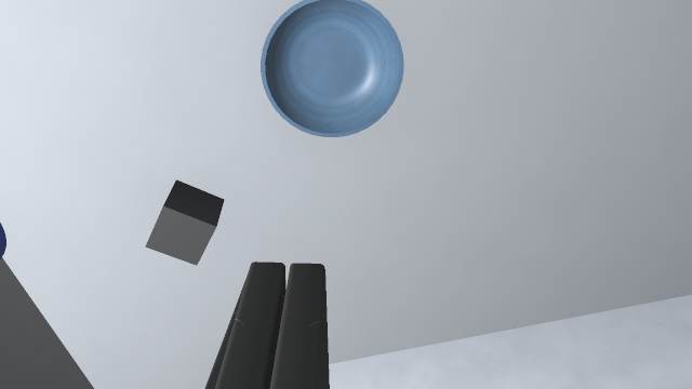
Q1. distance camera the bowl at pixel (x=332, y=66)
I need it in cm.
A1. Roughly 34.0 cm.

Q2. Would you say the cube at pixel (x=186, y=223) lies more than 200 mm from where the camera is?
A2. Yep.

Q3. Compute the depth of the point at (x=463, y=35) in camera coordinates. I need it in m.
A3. Roughly 0.341 m.

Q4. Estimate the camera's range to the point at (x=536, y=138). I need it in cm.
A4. Roughly 38.7 cm.

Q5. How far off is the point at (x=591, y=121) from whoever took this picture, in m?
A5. Roughly 0.383 m.

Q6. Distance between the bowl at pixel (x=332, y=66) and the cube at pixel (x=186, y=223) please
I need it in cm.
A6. Roughly 15.8 cm.

